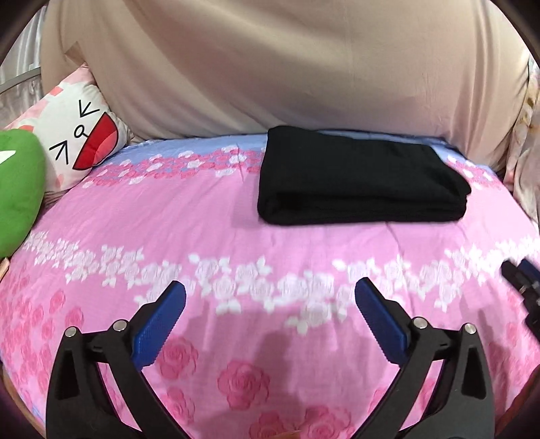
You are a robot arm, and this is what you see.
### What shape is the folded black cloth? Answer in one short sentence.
It is roughly rectangular.

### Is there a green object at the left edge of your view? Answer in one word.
Yes

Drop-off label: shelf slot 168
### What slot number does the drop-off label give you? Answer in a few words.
Slot 168

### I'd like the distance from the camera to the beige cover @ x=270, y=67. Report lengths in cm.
31.1

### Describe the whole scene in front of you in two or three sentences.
A folded black cloth lies on a pink bedsheet patterned with white flowers and roses. Behind it is a beige fabric-covered surface, and on the left are a white pillow with a red and black design and part of something green. Black gripper fingers with blue pads show at the bottom of the view.

